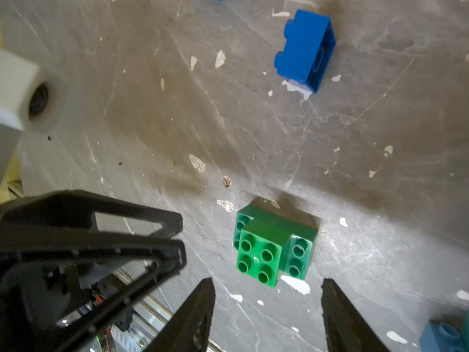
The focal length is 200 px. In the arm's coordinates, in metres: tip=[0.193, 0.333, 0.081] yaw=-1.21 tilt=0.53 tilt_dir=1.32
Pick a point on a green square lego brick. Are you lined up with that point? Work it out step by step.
Green square lego brick: at (264, 238)
Spot straight below the gripper: (297, 240)
Error right in the image: about -0.018 m
Error up in the image: about 0.005 m
Image right, in the arm's axes = (cos(yaw), sin(yaw)) = (cos(-1.21), sin(-1.21)) = (0.353, -0.936)
Image up, in the arm's axes = (-sin(yaw), cos(yaw)) = (0.936, 0.353)
Move = error right * image right + error up * image up = -0.018 * (0.353, -0.936) + 0.005 * (0.936, 0.353) = (-0.002, 0.019) m
Target = tip + move = (0.193, 0.333) + (-0.002, 0.019) = (0.191, 0.352) m
Length of the move = sqrt((-0.002)^2 + 0.019^2) = 0.019 m
Lined up (within 0.02 m)? 0.019 < 0.02, so yes
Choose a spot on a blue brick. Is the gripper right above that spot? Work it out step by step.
Blue brick: at (301, 62)
Spot straight below the gripper: (297, 240)
Error right in the image: about 0.002 m
Error up in the image: about 0.107 m
Image right, in the arm's axes = (cos(yaw), sin(yaw)) = (cos(-1.21), sin(-1.21)) = (0.353, -0.936)
Image up, in the arm's axes = (-sin(yaw), cos(yaw)) = (0.936, 0.353)
Move = error right * image right + error up * image up = 0.002 * (0.353, -0.936) + 0.107 * (0.936, 0.353) = (0.101, 0.036) m
Target = tip + move = (0.193, 0.333) + (0.101, 0.036) = (0.294, 0.369) m
Length of the move = sqrt(0.101^2 + 0.036^2) = 0.107 m
Lined up (within 0.02 m)? 0.107 >= 0.02, so no
